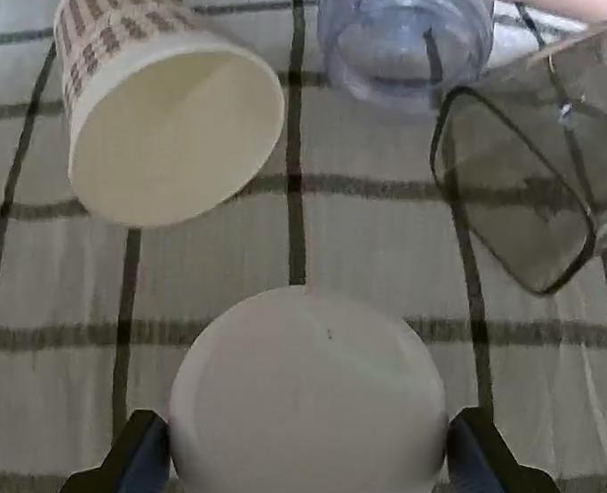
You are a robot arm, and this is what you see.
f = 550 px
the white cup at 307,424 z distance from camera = 10.0 cm
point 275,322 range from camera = 11.2 cm
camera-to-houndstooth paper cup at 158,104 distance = 15.2 cm
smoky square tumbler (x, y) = 567,148
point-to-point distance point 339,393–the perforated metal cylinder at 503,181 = no perforated metal cylinder visible
